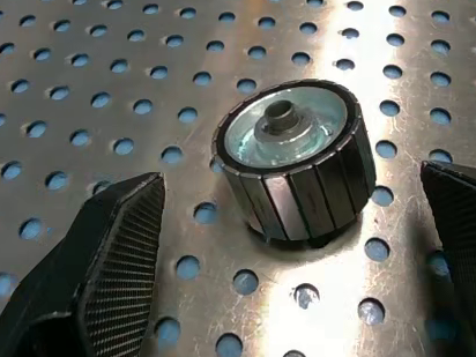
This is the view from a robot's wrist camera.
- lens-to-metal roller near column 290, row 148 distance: 10.4 cm
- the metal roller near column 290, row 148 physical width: 3.3 cm
